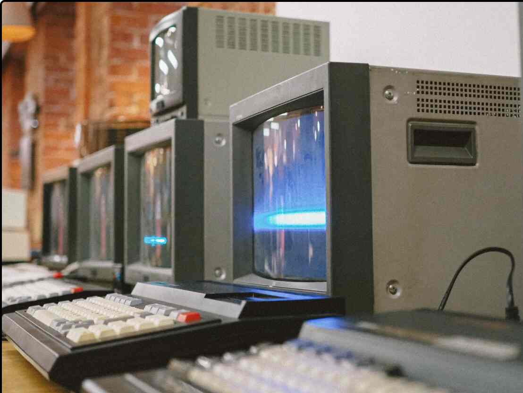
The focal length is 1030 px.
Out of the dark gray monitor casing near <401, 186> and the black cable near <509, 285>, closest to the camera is the black cable.
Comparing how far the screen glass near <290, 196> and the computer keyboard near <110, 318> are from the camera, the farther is the screen glass.
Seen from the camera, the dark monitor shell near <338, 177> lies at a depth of 1.32 m.
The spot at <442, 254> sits 1.37 m from the camera.
